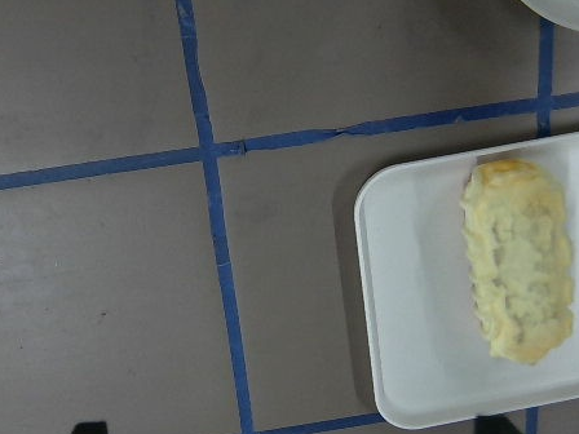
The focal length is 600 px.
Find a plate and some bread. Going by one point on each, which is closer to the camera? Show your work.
Plate: at (437, 375), depth ≈ 48.0 cm
Bread: at (515, 200), depth ≈ 39.6 cm
Depths: 39.6 < 48.0
Closer: bread
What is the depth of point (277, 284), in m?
0.445
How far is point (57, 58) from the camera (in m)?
0.383
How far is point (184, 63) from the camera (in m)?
0.390
